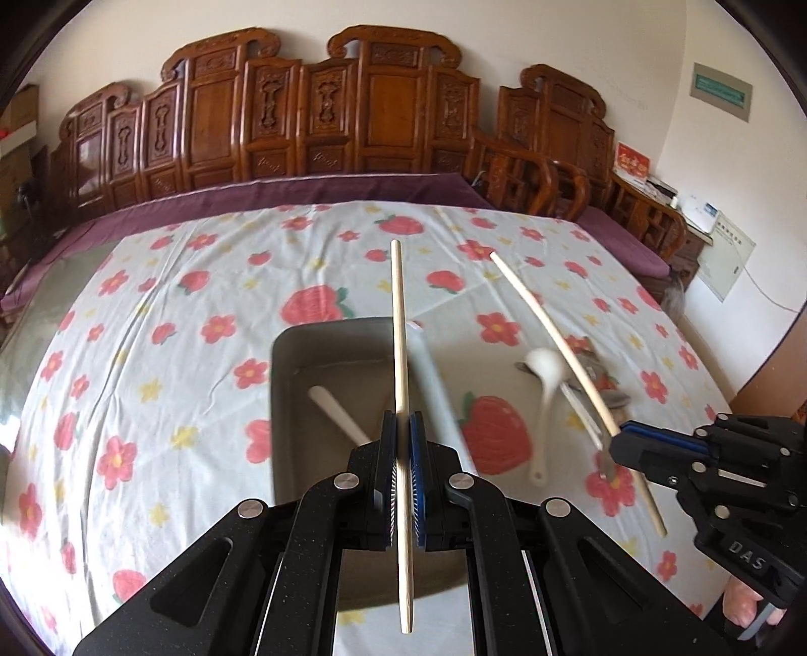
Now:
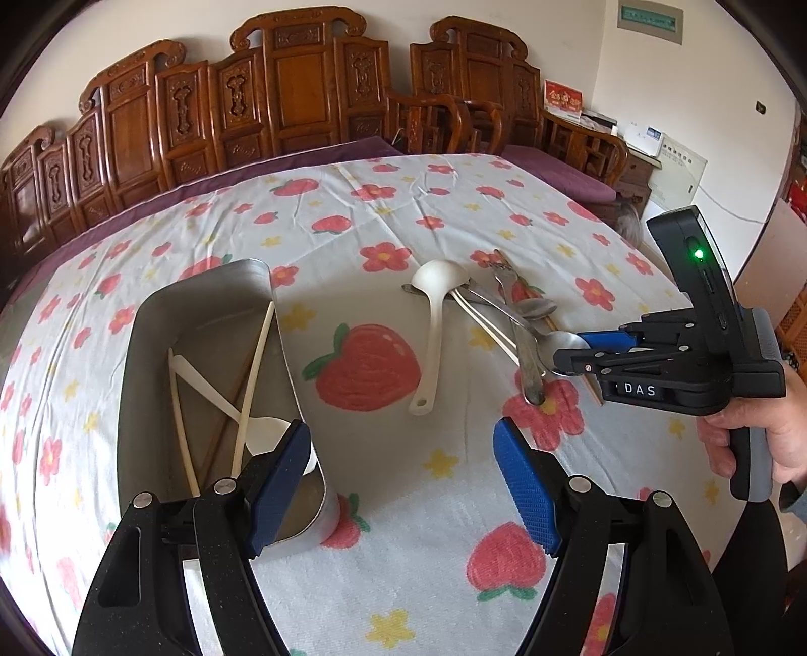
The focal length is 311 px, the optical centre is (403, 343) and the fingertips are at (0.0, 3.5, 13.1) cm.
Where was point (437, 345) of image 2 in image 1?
[547, 426]
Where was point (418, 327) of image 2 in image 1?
[529, 405]
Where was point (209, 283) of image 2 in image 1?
[351, 330]
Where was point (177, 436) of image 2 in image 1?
[306, 470]
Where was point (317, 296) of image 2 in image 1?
[443, 358]
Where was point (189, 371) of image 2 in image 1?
[335, 410]
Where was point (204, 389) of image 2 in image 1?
[351, 431]
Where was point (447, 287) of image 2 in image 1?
[559, 379]
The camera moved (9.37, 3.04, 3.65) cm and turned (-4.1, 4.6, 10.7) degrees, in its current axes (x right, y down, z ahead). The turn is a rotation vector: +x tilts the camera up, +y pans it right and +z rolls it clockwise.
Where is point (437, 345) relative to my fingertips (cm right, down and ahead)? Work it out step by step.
Same point in image 1: (547, 426)
Lens distortion: too large to triangulate
Estimated depth ≈ 24.1 cm
Right of the camera = (x - centre x) · depth / focal length = (437 - 403) · 24.1 / 311 = 2.6 cm
Down from the camera = (y - centre y) · depth / focal length = (345 - 343) · 24.1 / 311 = 0.2 cm
Offset = (right, down, depth) - fingertips = (2.6, 0.2, 24.1) - (0.0, 3.5, 13.1) = (2.6, -3.3, 11.0) cm
Is that point where the fingertips would close? no
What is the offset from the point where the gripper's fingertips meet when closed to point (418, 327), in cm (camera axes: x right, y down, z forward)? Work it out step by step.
Same point in image 1: (529, 405)
Lens distortion: too large to triangulate
Estimated depth ≈ 25.4 cm
Right of the camera = (x - centre x) · depth / focal length = (418 - 403) · 25.4 / 311 = 1.2 cm
Down from the camera = (y - centre y) · depth / focal length = (327 - 343) · 25.4 / 311 = -1.3 cm
Offset = (right, down, depth) - fingertips = (1.2, -1.3, 25.4) - (0.0, 3.5, 13.1) = (1.2, -4.8, 12.3) cm
Is that point where the fingertips would close? no
